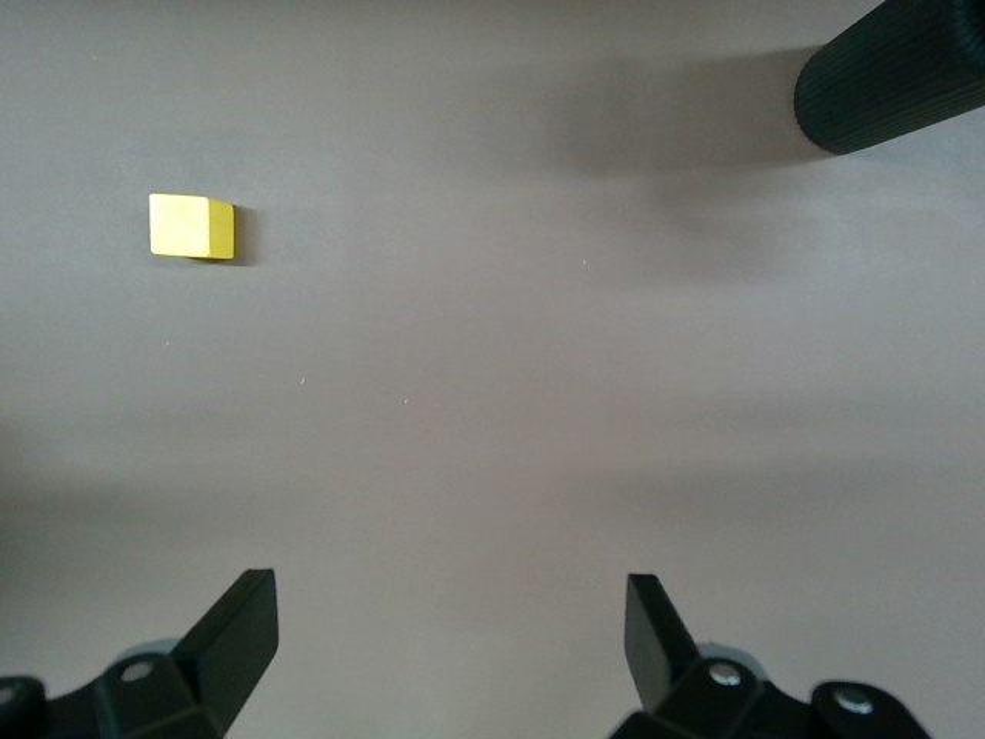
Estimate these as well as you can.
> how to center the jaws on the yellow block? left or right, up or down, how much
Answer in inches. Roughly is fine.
left 9 in, then up 6 in
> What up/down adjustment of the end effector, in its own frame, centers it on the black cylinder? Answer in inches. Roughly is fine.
up 9 in
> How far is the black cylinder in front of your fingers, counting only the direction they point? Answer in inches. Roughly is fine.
9 in
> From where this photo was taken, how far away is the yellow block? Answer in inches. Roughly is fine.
19 in
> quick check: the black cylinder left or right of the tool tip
right
